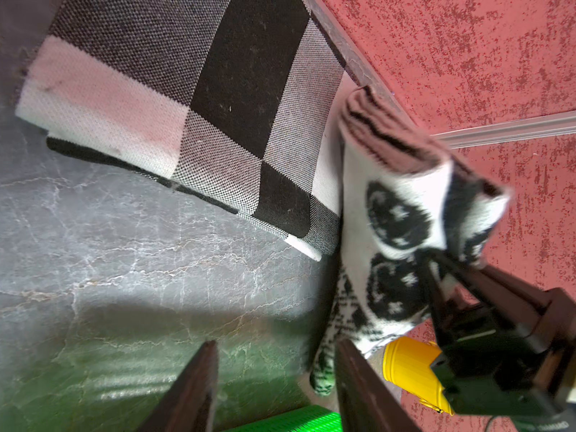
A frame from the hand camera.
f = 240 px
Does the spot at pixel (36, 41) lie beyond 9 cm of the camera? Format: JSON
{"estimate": true}
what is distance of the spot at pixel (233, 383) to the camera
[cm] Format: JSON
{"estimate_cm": 24.2}
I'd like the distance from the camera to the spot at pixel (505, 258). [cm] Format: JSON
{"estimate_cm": 56.3}
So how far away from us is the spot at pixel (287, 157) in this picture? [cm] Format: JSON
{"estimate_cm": 25.4}
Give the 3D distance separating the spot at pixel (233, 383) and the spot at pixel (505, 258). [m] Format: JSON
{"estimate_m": 0.631}
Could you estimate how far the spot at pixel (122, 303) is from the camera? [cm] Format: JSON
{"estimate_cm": 16.9}
